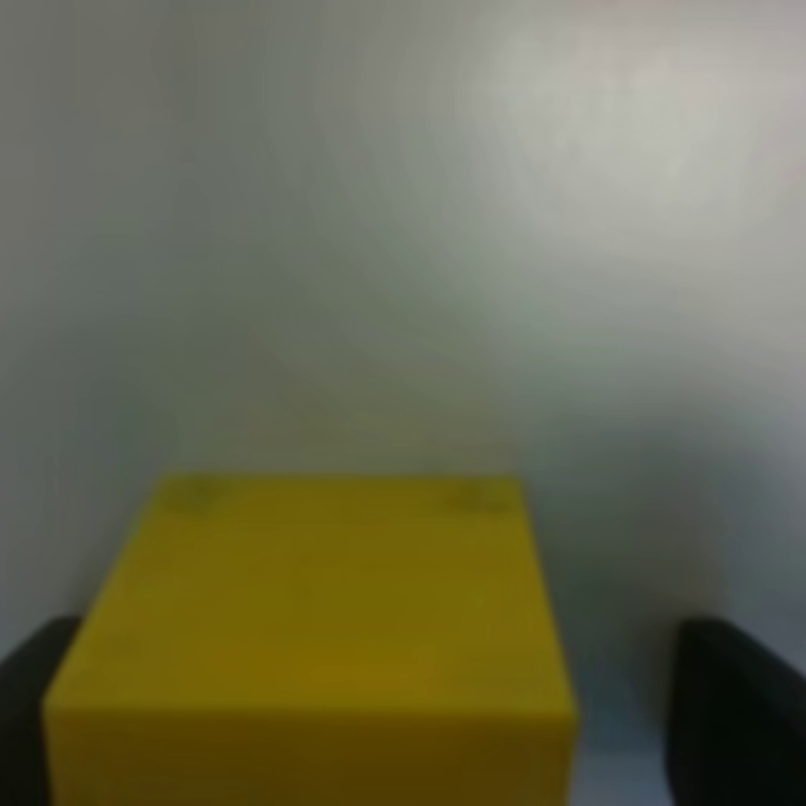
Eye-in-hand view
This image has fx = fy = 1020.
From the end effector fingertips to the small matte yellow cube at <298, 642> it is 3.7 centimetres.
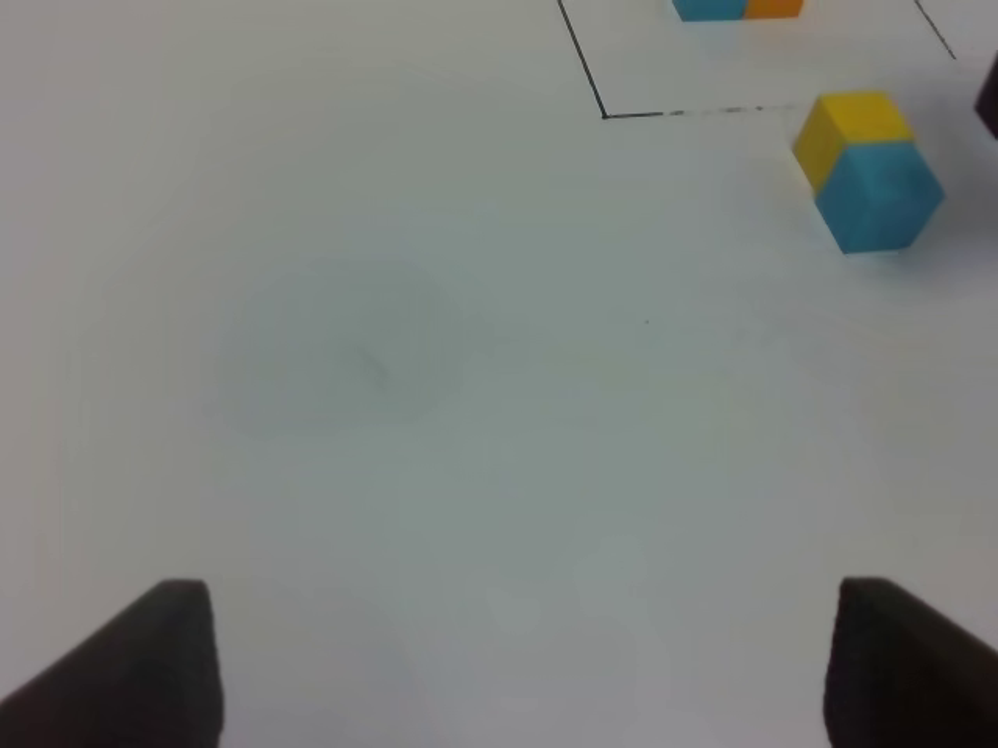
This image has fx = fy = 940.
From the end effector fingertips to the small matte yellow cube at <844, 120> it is 43.2 centimetres.
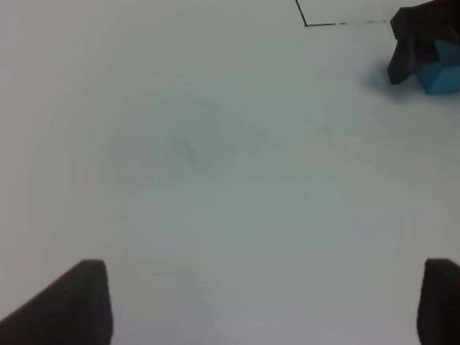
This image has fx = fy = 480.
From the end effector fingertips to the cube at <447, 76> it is 39.8 centimetres.
